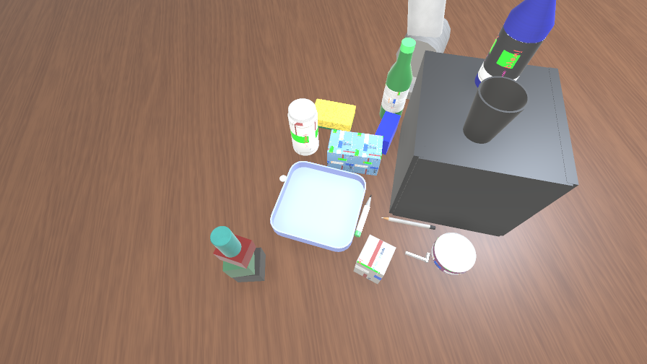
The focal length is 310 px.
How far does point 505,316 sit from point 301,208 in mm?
476

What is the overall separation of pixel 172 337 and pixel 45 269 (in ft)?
1.106

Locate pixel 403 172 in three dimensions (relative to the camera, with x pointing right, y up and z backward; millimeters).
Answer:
(156, 19, -614)

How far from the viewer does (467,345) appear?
1.967 feet

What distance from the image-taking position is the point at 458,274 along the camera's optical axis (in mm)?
656

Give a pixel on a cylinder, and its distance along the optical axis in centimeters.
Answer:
(225, 241), 48.0 centimeters

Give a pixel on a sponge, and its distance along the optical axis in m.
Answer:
(334, 115), 0.832 m

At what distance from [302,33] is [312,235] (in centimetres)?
70.5

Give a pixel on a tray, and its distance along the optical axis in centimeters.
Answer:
(319, 206), 74.1 centimeters

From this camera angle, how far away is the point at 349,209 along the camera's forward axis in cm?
73.5

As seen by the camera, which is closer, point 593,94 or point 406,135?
point 406,135

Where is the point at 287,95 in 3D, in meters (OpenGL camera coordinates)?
(-0.106, 0.252, -0.915)

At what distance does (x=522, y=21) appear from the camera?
0.467 metres

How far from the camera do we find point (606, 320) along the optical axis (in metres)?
0.617

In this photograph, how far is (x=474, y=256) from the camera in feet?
2.119

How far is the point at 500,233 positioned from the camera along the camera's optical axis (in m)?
0.688

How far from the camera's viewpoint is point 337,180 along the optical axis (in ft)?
2.535

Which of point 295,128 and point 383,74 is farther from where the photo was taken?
point 383,74

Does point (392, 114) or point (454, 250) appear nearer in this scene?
point (454, 250)

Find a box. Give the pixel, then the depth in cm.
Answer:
(374, 259), 59.6 cm

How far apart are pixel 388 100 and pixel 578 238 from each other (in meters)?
0.533
